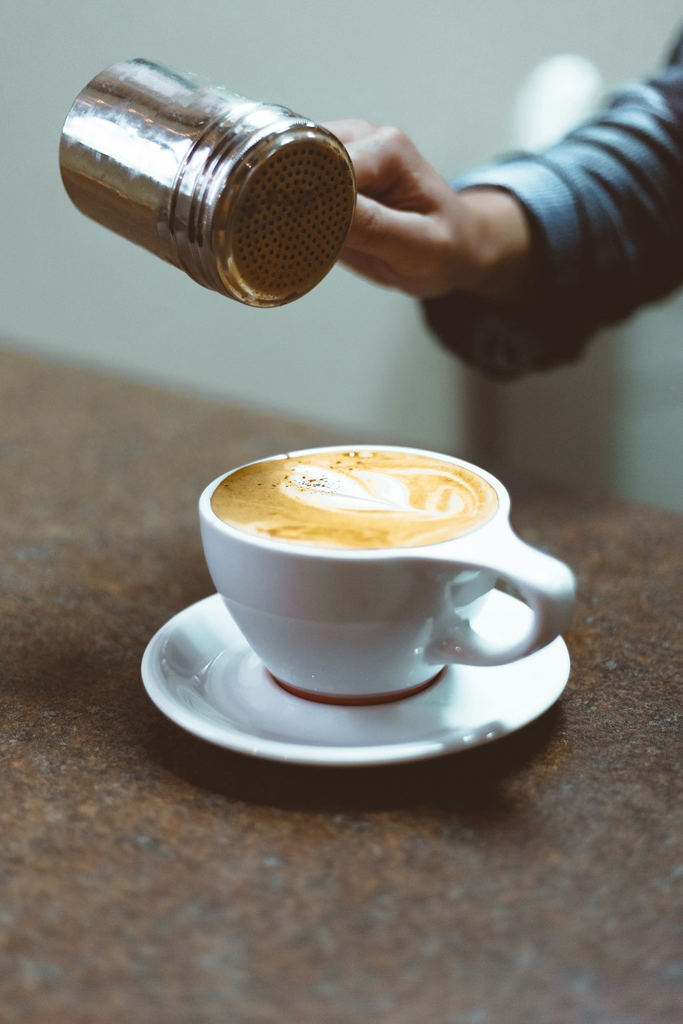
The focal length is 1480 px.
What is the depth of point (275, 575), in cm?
46.9
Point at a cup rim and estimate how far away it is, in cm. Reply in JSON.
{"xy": [352, 551], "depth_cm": 46.2}
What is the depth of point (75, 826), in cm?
45.5
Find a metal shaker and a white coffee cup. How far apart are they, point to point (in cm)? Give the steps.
Metal shaker: at (209, 180), depth ≈ 50.7 cm
White coffee cup: at (380, 602), depth ≈ 46.5 cm
Gap across the image ≈ 15.3 cm
Depth gap = 50.7 − 46.5 = 4.2 cm
Distance = √(gap across the image² + depth gap²) = √(15.3² + 4.2²) = 15.9 cm
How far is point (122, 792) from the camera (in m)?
0.47
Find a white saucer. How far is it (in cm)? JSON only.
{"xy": [330, 732], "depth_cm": 48.2}
